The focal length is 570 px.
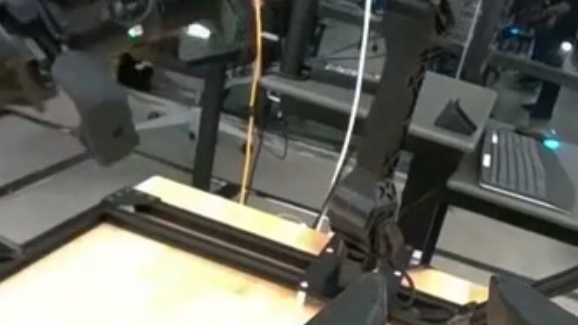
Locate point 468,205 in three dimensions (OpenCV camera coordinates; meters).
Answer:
(0.366, 0.086, 1.105)

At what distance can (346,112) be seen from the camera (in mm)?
1140

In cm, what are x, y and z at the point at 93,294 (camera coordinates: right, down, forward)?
(-22.7, 15.7, 70.4)

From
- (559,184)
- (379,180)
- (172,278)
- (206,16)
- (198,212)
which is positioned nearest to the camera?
(206,16)

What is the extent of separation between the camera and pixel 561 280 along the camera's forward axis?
2.111 ft

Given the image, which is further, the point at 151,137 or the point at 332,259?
the point at 151,137

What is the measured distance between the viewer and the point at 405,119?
25.79 inches

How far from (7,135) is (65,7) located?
311.8 centimetres

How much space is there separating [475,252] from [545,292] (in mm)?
2191

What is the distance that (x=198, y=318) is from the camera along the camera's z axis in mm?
692

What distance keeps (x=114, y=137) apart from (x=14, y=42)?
76mm

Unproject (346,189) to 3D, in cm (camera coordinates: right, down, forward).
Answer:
(7.3, 3.4, 70.0)

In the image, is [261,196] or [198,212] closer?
[198,212]

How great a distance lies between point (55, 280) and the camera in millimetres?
714

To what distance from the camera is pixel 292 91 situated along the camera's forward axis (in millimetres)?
1189

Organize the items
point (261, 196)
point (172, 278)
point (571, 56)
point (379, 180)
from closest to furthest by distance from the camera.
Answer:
point (379, 180)
point (172, 278)
point (261, 196)
point (571, 56)

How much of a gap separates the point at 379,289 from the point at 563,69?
12.492 feet

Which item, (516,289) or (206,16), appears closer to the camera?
(516,289)

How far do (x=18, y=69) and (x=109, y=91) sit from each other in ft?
0.185

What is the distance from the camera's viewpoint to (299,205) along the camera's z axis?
119.93 inches

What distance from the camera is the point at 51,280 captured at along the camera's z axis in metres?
0.713

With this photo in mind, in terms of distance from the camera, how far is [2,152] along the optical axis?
3.002m

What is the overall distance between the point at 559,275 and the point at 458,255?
210.6 centimetres
